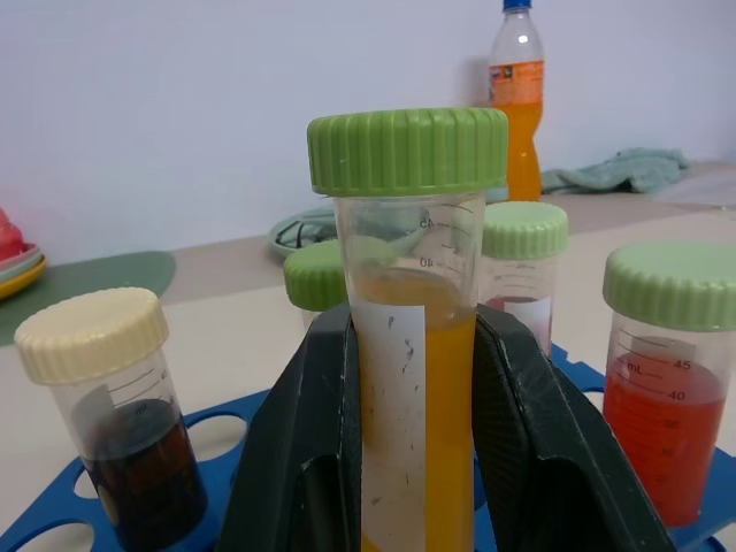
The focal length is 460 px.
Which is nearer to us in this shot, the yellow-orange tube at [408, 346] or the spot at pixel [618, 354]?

the yellow-orange tube at [408, 346]

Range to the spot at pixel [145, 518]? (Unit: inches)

about 5.3 inches

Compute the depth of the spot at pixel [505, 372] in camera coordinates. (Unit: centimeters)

about 7.1 centimeters

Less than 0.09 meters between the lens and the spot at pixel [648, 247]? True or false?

false

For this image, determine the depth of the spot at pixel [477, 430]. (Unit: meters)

about 0.082 meters

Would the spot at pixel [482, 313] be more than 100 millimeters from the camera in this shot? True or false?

false

